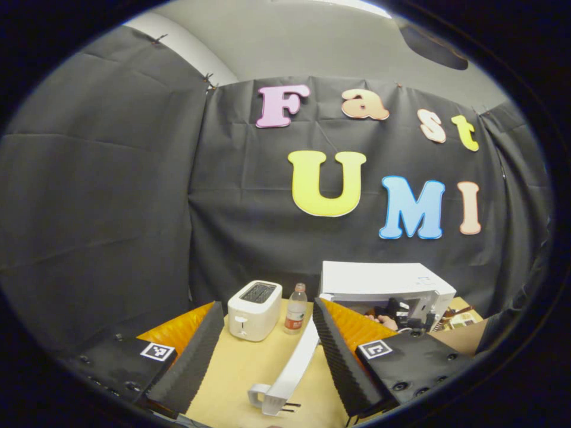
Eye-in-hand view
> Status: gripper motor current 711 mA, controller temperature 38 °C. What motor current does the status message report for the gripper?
711 mA
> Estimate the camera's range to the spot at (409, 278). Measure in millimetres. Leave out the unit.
504
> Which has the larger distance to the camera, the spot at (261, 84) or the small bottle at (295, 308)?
spot at (261, 84)
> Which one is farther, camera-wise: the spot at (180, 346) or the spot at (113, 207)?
spot at (113, 207)
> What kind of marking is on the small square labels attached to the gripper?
black-and-white square code patterns
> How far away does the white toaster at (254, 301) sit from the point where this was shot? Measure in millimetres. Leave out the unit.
531
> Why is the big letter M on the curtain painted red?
The letter M is not red; it is blue.
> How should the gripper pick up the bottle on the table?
Close the fingers gently around its sides and lift it straight up, keeping it upright.
